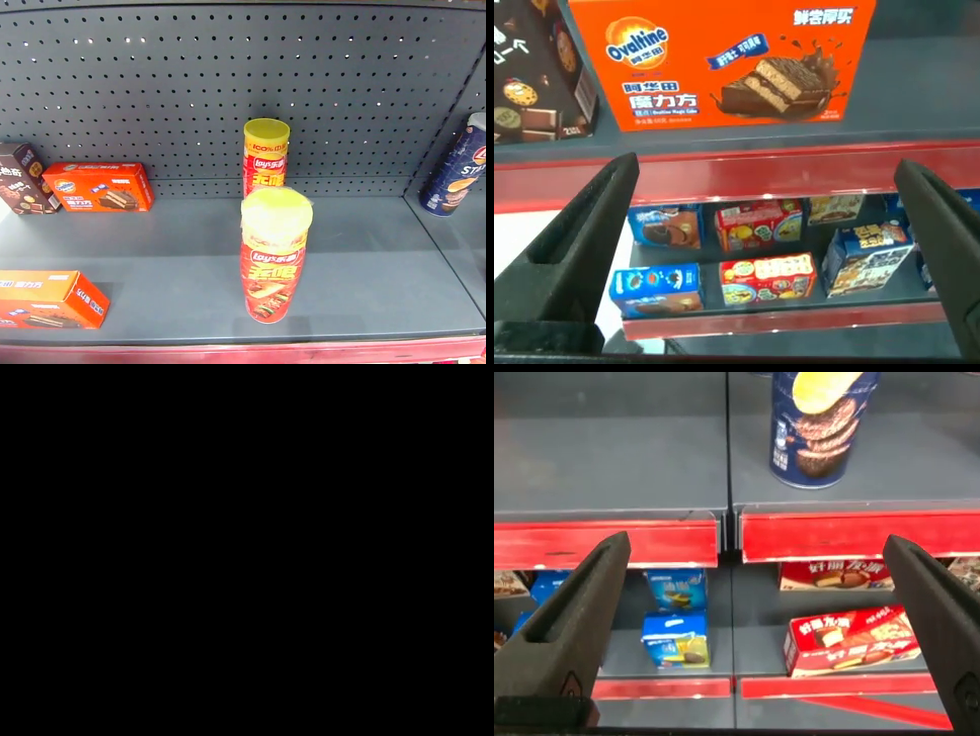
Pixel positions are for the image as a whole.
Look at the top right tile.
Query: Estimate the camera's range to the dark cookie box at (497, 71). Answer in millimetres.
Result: approximately 209 millimetres
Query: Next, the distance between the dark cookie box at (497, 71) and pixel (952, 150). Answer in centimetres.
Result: approximately 32.3 centimetres
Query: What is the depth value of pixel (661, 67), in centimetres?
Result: approximately 21.9 centimetres
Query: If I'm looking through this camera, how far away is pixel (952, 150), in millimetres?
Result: approximately 256 millimetres
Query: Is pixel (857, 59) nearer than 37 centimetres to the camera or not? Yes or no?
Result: yes
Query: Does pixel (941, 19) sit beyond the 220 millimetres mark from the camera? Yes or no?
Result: yes
